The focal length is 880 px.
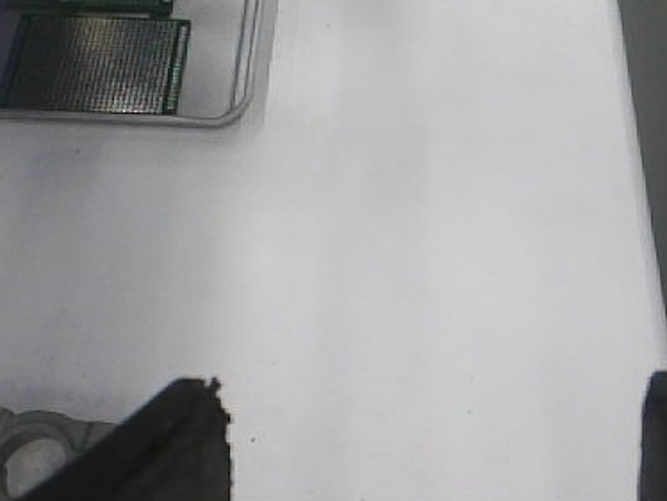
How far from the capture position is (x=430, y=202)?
395mm

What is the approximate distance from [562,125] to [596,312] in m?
0.099

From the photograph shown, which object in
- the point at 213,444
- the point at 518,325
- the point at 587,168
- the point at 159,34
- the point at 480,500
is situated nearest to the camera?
the point at 213,444

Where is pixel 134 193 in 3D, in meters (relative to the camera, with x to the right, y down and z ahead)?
(-0.088, -0.026, 0.404)

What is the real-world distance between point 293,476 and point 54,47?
24.4cm

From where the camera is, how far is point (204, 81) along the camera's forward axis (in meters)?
0.435

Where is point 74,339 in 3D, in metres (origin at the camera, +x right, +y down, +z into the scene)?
(-0.103, 0.036, 0.369)

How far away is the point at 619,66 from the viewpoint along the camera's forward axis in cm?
42.9

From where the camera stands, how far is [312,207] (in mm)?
400

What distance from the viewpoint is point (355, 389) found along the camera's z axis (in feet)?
1.159

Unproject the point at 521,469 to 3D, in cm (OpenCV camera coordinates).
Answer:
(7.2, 8.4, 33.2)

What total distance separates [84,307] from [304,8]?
188 mm

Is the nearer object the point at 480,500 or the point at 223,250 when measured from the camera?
the point at 480,500

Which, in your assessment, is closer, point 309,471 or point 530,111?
point 309,471

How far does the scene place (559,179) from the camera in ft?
1.298

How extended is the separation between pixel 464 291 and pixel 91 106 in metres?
0.196

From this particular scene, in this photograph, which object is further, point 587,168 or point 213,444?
point 587,168

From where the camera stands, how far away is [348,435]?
13.51 inches

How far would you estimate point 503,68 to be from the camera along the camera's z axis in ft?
1.410

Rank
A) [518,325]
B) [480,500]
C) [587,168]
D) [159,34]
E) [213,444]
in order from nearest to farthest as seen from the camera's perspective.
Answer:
[213,444]
[480,500]
[518,325]
[587,168]
[159,34]

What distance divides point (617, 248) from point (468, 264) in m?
0.067

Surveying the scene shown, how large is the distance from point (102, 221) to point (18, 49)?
109 millimetres

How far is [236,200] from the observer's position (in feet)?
1.321
